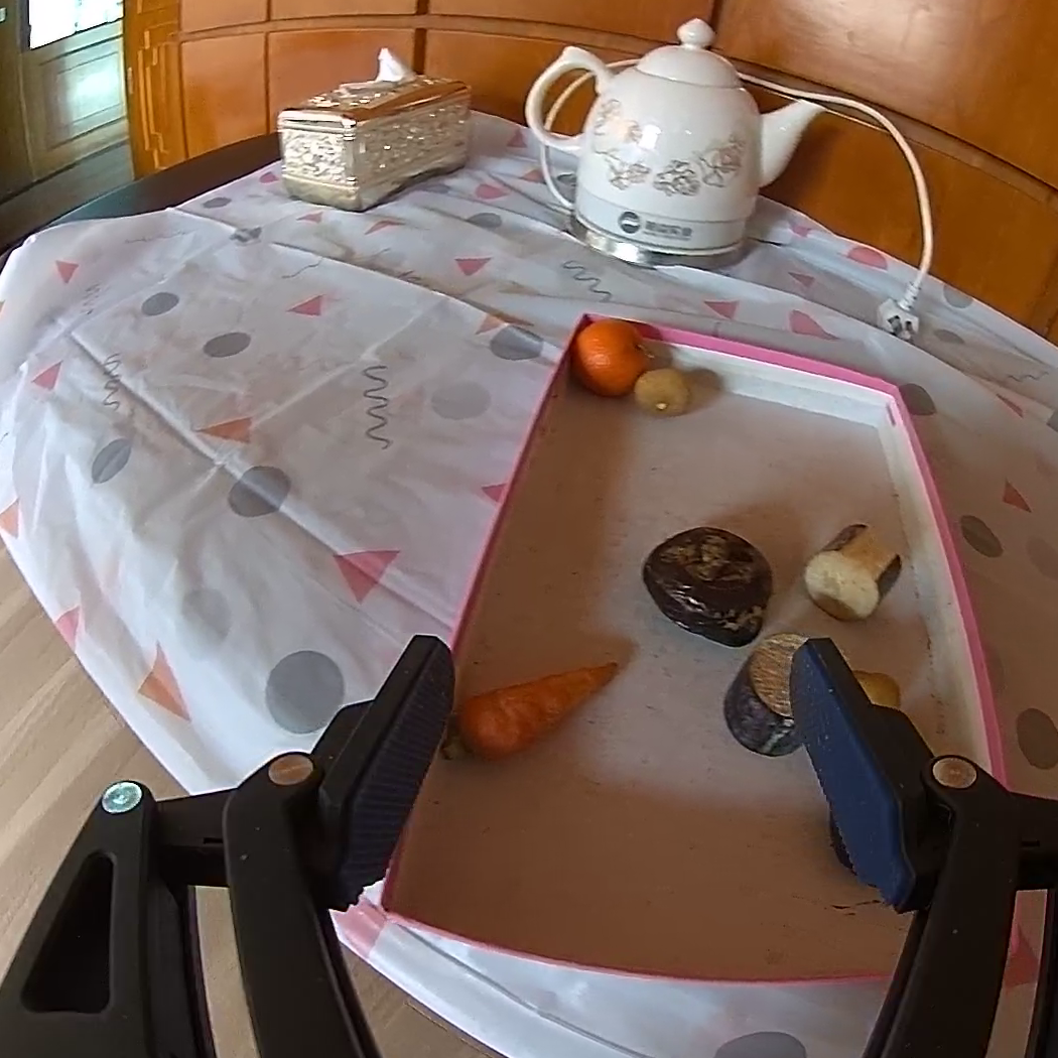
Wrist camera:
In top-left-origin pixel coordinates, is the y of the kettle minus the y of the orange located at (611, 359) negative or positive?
Negative
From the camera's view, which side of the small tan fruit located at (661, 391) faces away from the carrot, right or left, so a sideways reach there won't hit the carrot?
Right
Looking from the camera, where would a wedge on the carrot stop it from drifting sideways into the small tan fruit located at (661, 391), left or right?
Right
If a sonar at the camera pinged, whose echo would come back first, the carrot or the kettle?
The carrot
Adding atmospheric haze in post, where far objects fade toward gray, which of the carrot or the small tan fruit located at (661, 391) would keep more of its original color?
The carrot
